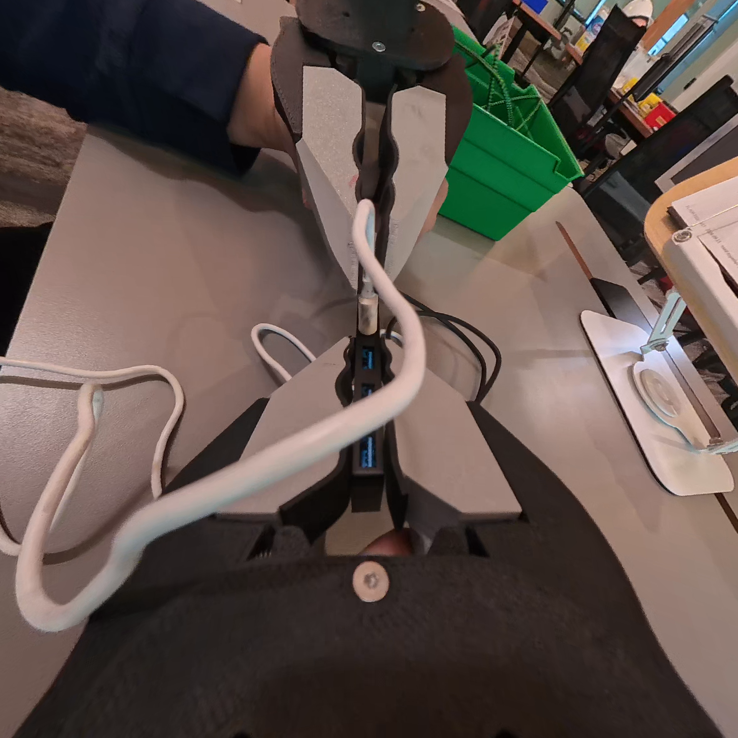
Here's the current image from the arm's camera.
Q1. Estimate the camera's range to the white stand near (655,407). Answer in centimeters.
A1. 35.4 cm from the camera.

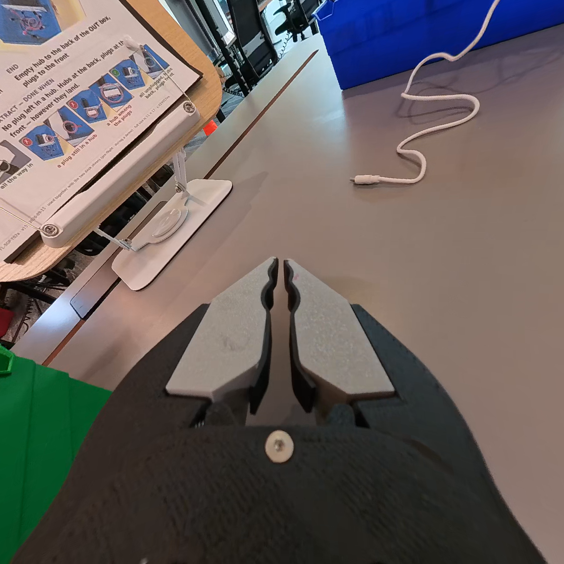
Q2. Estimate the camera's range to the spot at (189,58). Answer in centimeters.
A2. 28.2 cm from the camera.

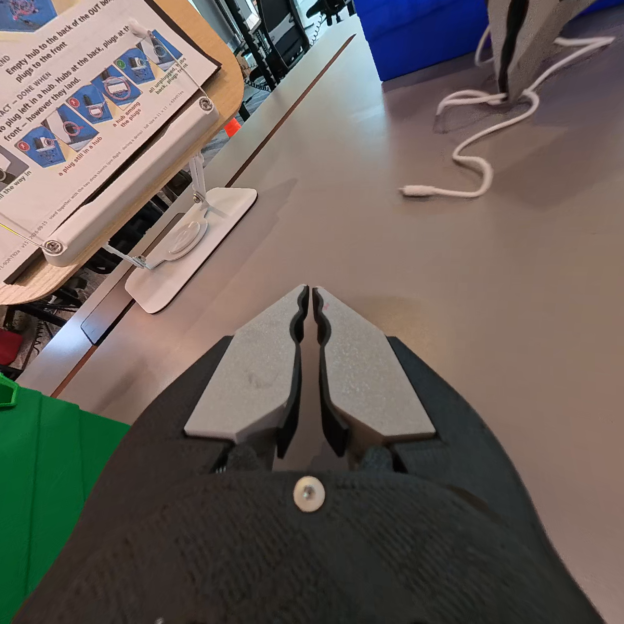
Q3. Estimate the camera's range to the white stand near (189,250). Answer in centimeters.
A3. 36.9 cm from the camera.

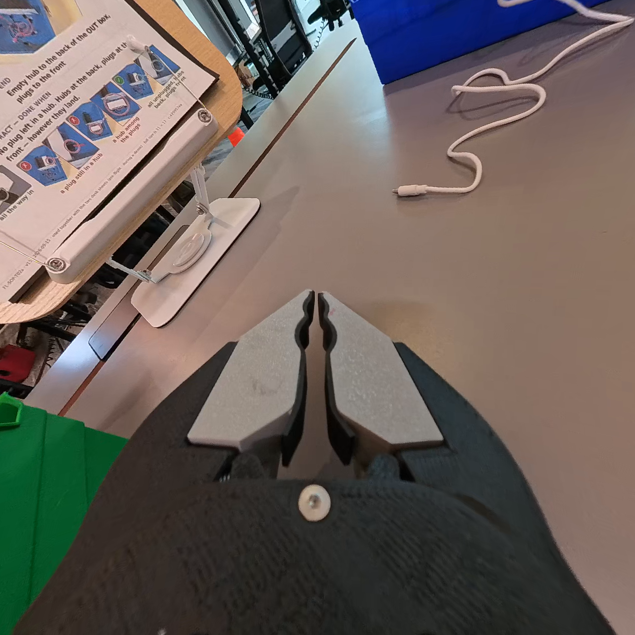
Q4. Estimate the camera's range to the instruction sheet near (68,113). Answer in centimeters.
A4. 23.5 cm from the camera.

